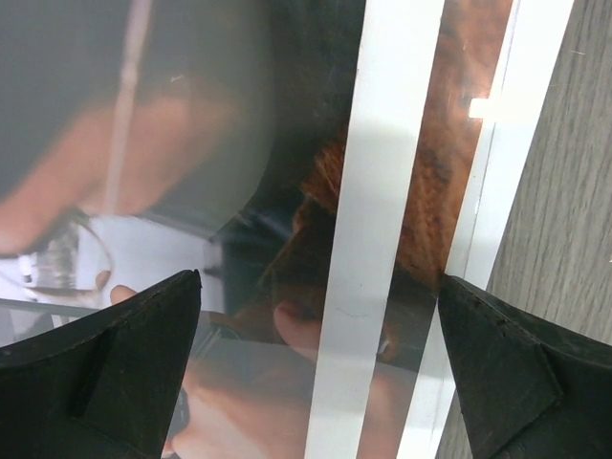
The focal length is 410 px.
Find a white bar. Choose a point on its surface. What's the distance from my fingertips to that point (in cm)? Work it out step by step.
Where the fingertips would meet: at (318, 281), depth ≈ 14.9 cm
White bar: at (401, 28), depth ≈ 12.9 cm
Forward = object depth - fingertip depth = 12.9 - 14.9 = -2.0 cm
Right of the fingertips ≈ 2.6 cm
Down from the fingertips ≈ -8.2 cm
Straight-line distance = √(forward² + right² + down²) = √((-2.0)² + 2.6² + (-8.2)²) = 8.8 cm
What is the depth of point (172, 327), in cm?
12.3
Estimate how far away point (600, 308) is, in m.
0.156
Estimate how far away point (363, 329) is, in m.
0.172
